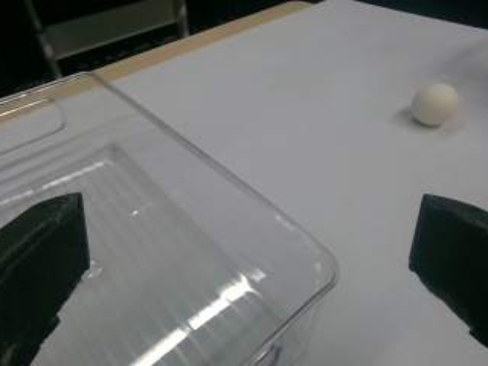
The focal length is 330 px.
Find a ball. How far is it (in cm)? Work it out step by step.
Position in the image: (435, 102)
Edge pixels: (419, 89), (449, 119)
Size in pixels = sqrt((449 - 419)**2 + (119 - 89)**2) = 42 px
Physical size ~ 4.0 cm
Distance from the camera = focal length * physical size / size in pixels = 330 * 4.0 / 42 = 31.4 cm
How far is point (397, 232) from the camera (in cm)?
24.7
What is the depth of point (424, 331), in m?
0.20
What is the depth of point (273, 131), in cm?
34.8
